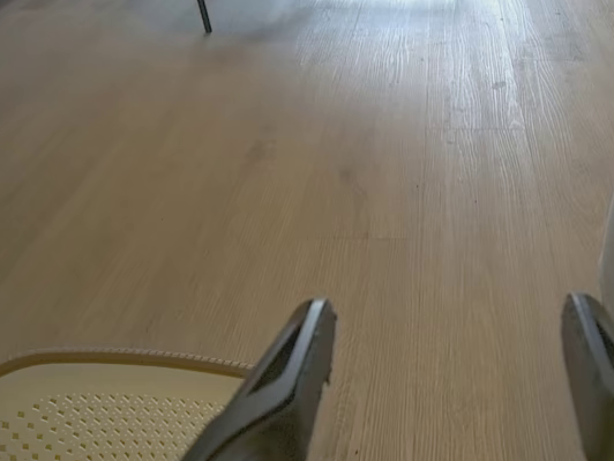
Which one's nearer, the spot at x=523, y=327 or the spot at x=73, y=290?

The spot at x=523, y=327

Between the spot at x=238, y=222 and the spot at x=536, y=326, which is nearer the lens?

The spot at x=536, y=326

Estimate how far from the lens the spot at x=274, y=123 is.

43.2 in

